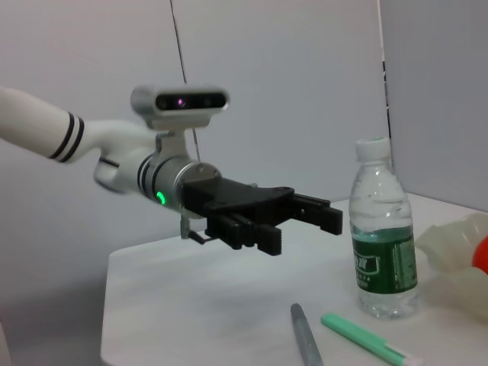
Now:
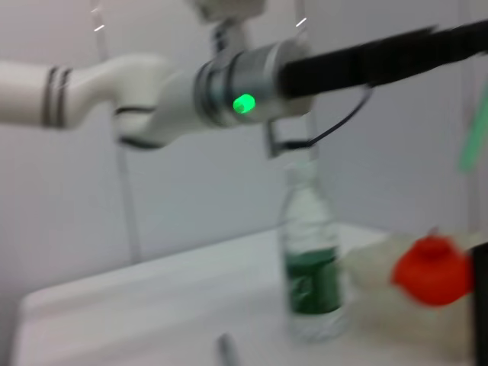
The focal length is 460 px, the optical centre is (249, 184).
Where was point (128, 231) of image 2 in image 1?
hidden
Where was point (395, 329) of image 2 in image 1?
[472, 313]
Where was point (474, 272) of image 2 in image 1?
out of view
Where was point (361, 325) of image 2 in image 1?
[436, 307]
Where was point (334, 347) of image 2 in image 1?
[405, 327]
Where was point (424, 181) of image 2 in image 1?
out of view
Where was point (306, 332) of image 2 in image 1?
[376, 311]
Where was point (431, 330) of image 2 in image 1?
out of view
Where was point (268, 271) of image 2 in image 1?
[340, 245]
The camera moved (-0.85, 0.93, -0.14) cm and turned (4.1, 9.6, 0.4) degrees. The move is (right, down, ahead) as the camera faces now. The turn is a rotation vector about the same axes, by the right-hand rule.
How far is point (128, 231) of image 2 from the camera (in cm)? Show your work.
Same point in image 1: hidden, so can't triangulate
Depth by eye ≈ 87.7 cm
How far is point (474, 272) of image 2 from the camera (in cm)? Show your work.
Same point in image 1: out of view, so can't triangulate
Depth by eye ≈ 34.7 cm
